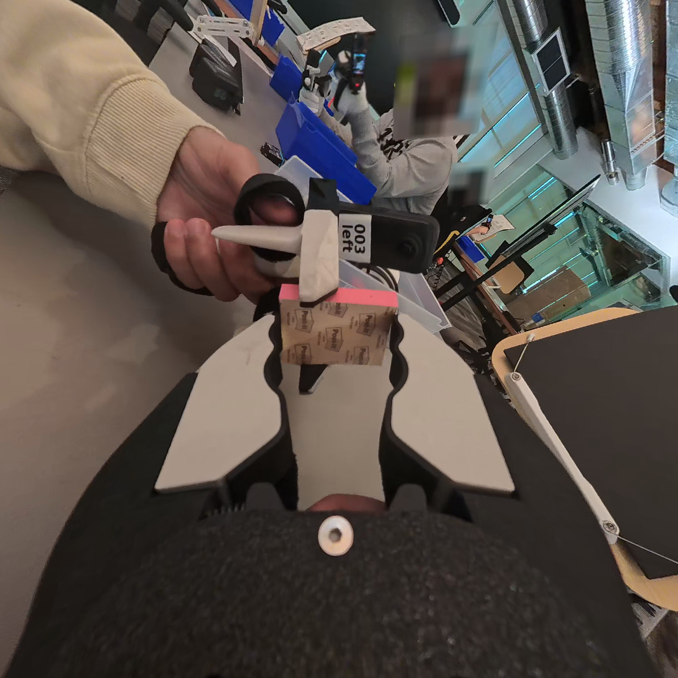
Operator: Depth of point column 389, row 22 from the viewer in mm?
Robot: 2716 millimeters
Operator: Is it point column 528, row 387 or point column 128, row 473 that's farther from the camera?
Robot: point column 528, row 387
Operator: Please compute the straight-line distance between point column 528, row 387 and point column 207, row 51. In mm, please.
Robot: 893 millimeters
